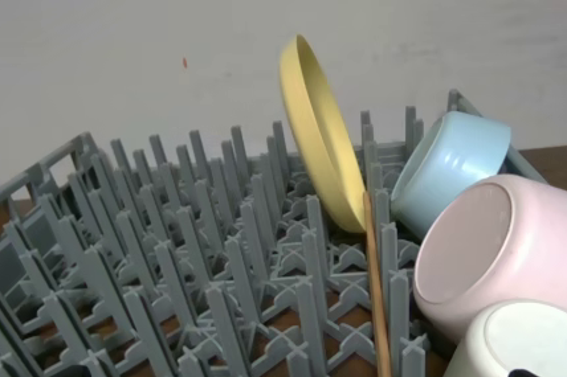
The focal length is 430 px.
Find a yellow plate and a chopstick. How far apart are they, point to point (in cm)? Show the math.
Yellow plate: at (326, 169), depth ≈ 31.4 cm
Chopstick: at (376, 291), depth ≈ 29.3 cm
Offset across the image ≈ 9.2 cm
Depth offset = 31.4 − 29.3 = 2.1 cm
Straight-line distance = √(offset across the image² + depth offset²) = √(9.2² + 2.1²) = 9.4 cm
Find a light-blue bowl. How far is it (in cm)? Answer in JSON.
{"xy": [459, 154], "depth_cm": 31.8}
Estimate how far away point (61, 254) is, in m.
0.45
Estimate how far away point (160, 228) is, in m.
0.47
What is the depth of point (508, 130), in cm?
32.5
